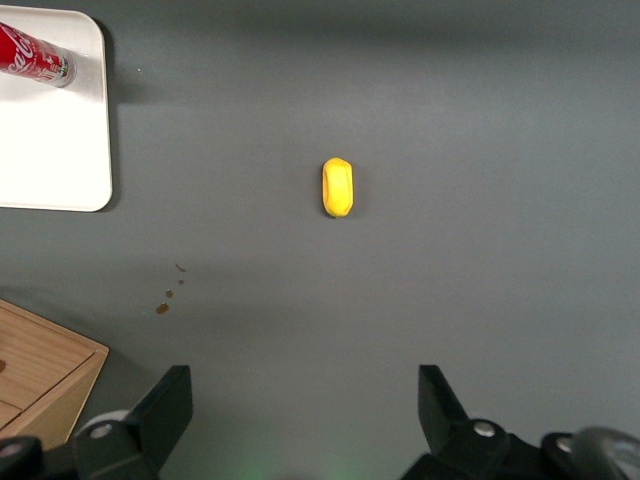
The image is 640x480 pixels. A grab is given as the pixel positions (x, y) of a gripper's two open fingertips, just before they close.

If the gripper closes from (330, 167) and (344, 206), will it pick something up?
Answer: No

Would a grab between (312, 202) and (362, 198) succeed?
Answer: Yes

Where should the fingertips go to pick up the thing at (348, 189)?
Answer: [[316, 187], [357, 186]]

